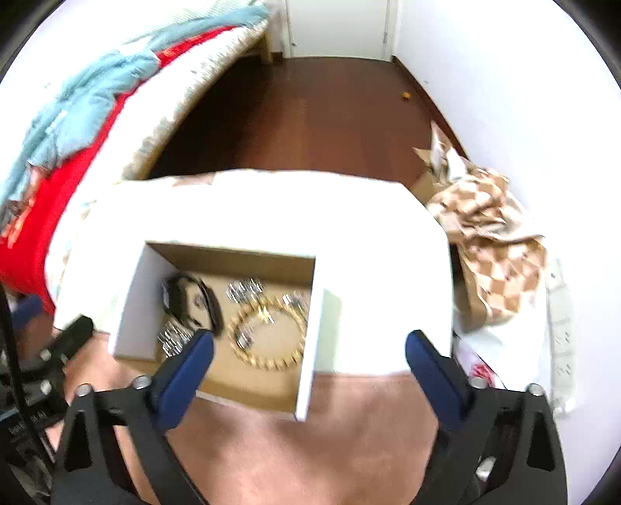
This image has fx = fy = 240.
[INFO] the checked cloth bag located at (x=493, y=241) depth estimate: 49.6 centimetres
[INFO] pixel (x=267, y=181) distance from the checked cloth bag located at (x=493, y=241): 58.3 centimetres
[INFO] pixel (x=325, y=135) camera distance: 98.2 centimetres
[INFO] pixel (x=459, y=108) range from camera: 78.7 centimetres
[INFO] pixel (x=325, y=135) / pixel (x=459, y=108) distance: 68.5 centimetres
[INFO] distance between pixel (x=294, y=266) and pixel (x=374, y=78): 174.9 centimetres
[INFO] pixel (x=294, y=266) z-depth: 20.1 centimetres
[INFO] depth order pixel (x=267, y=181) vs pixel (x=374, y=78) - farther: pixel (x=374, y=78)
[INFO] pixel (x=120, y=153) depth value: 36.9 centimetres
